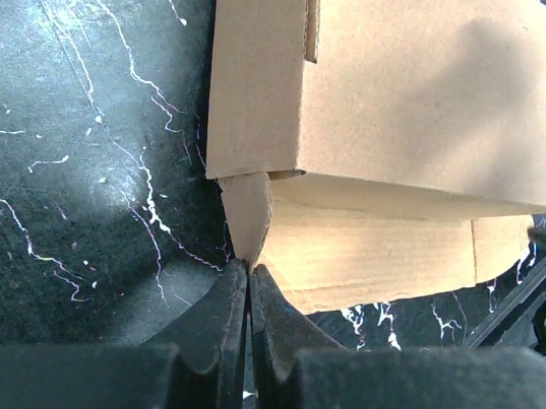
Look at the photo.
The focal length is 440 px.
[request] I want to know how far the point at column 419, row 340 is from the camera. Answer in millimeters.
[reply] 283 mm
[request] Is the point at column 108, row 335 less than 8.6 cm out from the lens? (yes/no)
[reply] no
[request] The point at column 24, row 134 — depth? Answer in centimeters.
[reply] 13.7 cm
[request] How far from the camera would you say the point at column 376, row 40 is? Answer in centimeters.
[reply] 13.9 cm
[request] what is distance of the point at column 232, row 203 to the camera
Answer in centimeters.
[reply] 15.0 cm
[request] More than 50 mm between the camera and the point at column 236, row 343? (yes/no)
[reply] yes
